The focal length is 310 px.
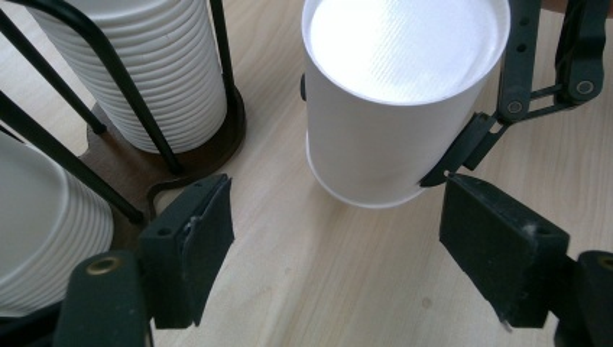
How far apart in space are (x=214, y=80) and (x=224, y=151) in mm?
48

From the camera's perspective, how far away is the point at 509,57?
0.429 feet

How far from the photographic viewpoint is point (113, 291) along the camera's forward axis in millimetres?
56

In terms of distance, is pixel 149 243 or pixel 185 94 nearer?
pixel 149 243

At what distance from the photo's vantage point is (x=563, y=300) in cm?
6.5

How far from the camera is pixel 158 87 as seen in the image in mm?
160

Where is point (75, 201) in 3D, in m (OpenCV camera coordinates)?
(-0.110, 0.013, 0.149)

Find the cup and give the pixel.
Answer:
(391, 107)

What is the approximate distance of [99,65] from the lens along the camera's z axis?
14.3cm

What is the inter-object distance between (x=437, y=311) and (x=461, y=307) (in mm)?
16

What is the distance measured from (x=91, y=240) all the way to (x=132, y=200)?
3.7 centimetres

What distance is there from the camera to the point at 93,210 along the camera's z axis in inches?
6.41

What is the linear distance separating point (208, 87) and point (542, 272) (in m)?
0.178

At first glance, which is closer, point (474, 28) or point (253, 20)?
point (474, 28)

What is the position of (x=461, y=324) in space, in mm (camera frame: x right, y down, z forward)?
(91, 88, 182)

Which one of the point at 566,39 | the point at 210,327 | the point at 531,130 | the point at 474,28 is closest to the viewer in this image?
the point at 474,28

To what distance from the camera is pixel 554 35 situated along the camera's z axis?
1.025 feet

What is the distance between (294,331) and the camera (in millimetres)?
174
